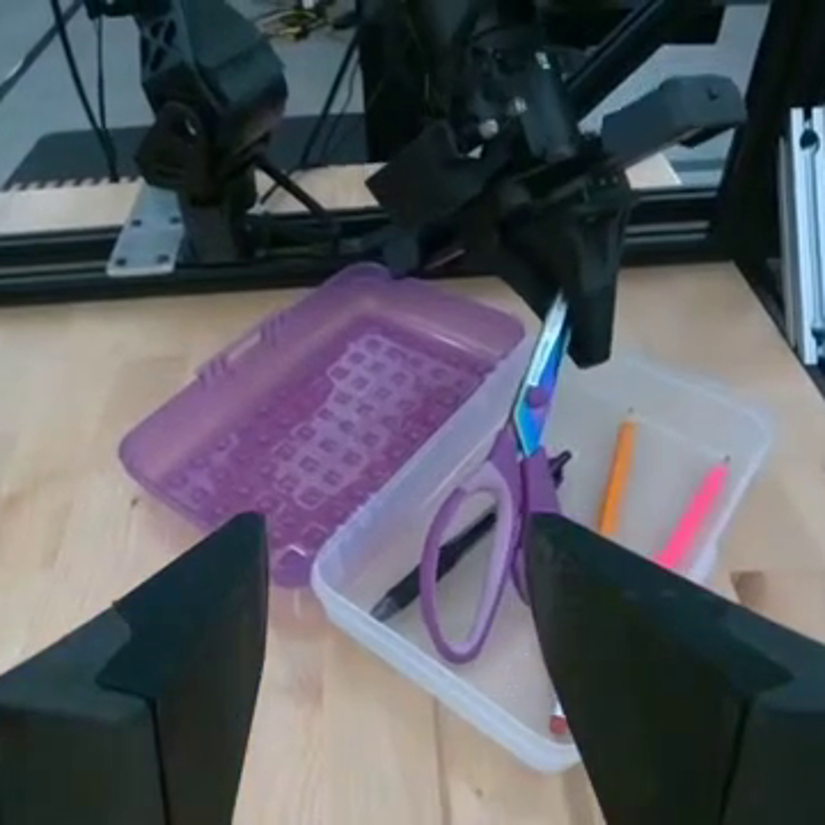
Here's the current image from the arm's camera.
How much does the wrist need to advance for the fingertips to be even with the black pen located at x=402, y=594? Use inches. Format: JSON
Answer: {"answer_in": 7}
